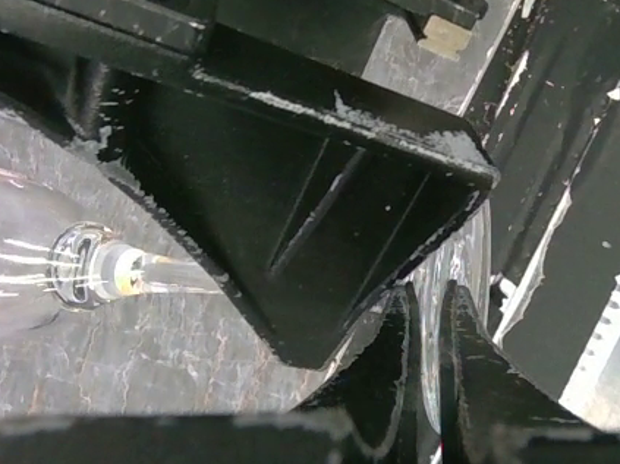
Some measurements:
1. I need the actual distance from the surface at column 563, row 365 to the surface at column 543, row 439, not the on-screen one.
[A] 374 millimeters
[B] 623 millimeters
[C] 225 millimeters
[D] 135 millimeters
A
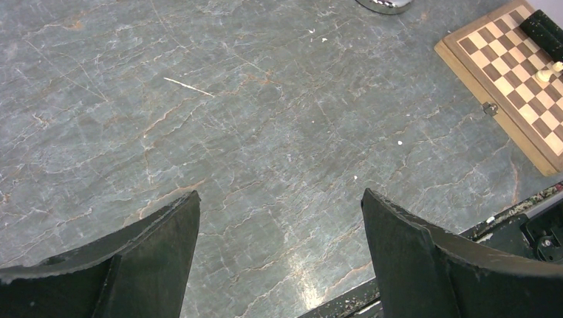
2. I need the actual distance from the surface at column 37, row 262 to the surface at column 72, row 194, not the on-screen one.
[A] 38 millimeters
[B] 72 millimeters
B
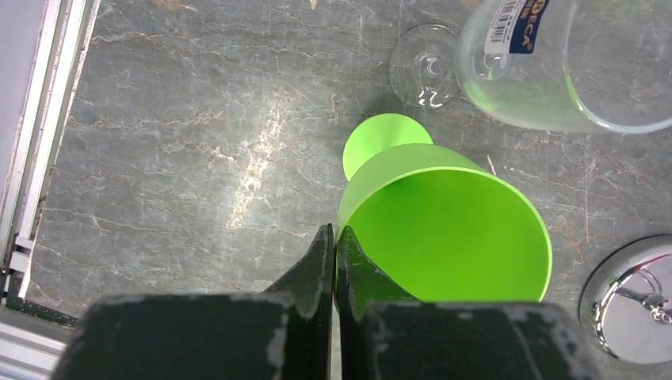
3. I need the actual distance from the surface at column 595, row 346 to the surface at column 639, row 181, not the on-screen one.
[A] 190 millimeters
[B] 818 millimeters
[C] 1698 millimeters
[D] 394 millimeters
A
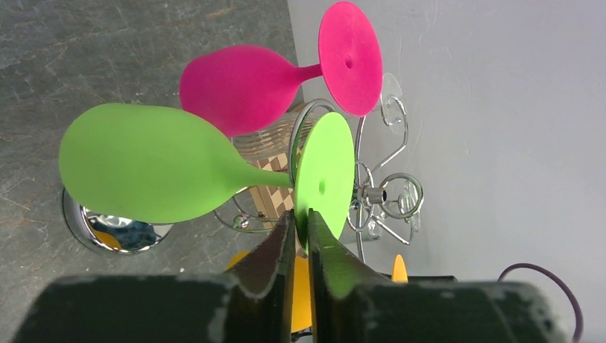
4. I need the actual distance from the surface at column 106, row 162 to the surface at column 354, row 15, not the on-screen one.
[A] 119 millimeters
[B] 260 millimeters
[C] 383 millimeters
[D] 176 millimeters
D
